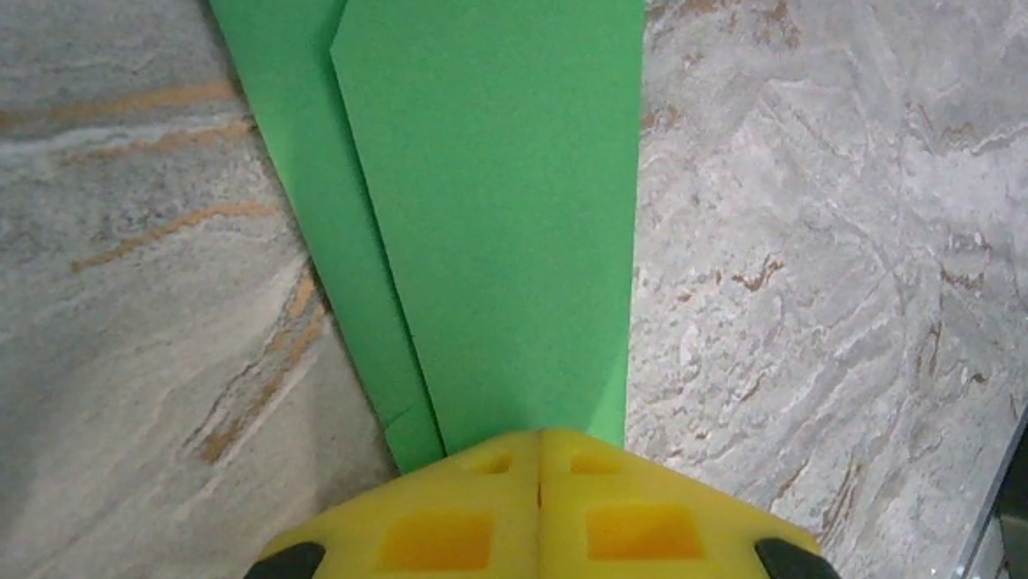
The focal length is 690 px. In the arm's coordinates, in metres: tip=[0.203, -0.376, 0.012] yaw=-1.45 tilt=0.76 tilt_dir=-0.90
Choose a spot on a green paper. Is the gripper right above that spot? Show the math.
Green paper: at (488, 44)
Where the gripper would land: (521, 464)
Offset right in the image ≈ -0.009 m
Offset up in the image ≈ 0.055 m
Image right, in the arm's axes = (cos(yaw), sin(yaw)) = (cos(-1.45), sin(-1.45)) = (0.121, -0.993)
Image up, in the arm's axes = (-sin(yaw), cos(yaw)) = (0.993, 0.121)
Move = offset right × image right + offset up × image up = -0.009 × (0.121, -0.993) + 0.055 × (0.993, 0.121) = (0.054, 0.016) m
New position = tip + move = (0.203, -0.376) + (0.054, 0.016) = (0.257, -0.360) m
Length of the move = √(0.054² + 0.016²) = 0.056 m
Lined up (within 0.02 m)? 0.056 ≥ 0.02, so no
